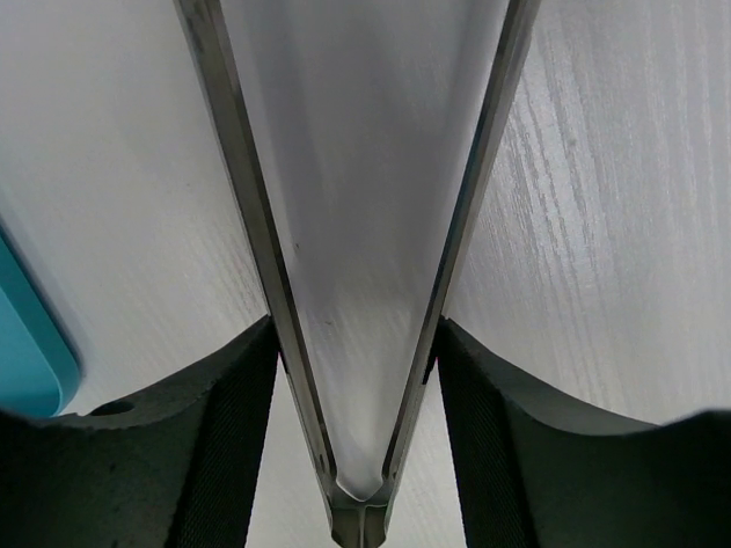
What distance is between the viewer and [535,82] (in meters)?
0.118

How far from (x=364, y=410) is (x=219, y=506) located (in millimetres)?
89

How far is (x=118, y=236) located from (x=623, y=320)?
16.8 centimetres

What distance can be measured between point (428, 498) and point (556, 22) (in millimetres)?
180

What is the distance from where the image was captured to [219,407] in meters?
0.088

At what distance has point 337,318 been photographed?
0.155 m

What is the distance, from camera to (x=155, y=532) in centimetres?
6.8

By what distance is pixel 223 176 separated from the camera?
136mm

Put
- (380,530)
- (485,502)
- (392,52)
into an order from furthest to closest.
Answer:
(380,530), (392,52), (485,502)

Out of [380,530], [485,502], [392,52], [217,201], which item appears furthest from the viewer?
[380,530]

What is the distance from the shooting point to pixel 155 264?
0.499 ft

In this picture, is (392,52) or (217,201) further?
(217,201)

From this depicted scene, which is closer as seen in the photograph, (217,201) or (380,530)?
(217,201)

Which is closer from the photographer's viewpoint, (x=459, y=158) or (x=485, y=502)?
(x=485, y=502)

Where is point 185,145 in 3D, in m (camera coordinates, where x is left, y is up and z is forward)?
(0.053, 0.038, 0.133)

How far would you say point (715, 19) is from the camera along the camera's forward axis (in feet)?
0.358

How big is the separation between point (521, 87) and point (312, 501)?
18.2 centimetres

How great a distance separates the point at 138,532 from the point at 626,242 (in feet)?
0.458

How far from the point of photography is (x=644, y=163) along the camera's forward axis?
0.125m

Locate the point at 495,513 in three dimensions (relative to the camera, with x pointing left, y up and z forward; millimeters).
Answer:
(-24, -45, 84)

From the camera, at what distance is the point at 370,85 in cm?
12.2

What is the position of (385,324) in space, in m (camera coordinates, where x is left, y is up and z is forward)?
(-0.007, -0.017, 0.155)

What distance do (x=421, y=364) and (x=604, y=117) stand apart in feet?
0.311
